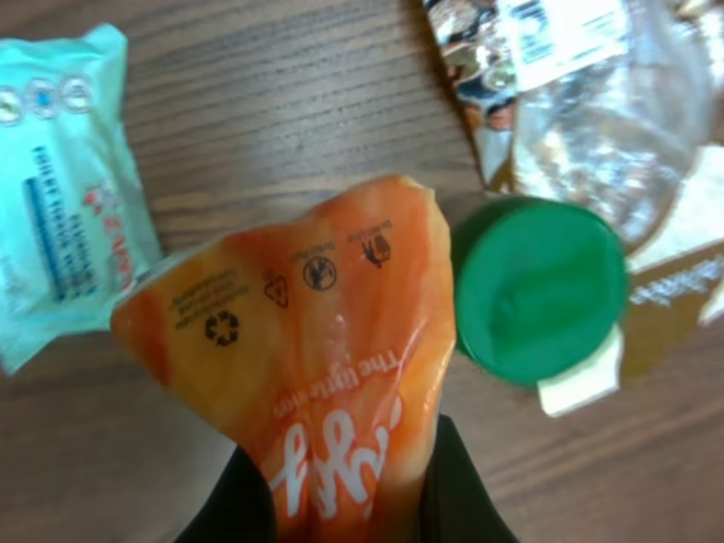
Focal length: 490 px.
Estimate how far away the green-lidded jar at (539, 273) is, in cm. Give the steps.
Real span ≈ 6.3 cm
Edge pixels: (534, 199), (546, 377)
Span in the image = √((546 − 534)² + (377 − 199)²) = 178 px
Distance = focal length × real span ÷ span in the image = 490 × 6.3 ÷ 178 = 17.3 cm
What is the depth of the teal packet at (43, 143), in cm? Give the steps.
Real span ≈ 11.7 cm
Edge pixels: (9, 39), (103, 329)
Span in the image = √((103 − 9)² + (329 − 39)²) = 305 px
Distance = focal length × real span ÷ span in the image = 490 × 11.7 ÷ 305 = 18.8 cm
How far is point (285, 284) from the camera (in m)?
0.07
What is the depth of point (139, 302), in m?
0.07
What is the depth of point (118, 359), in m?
0.23
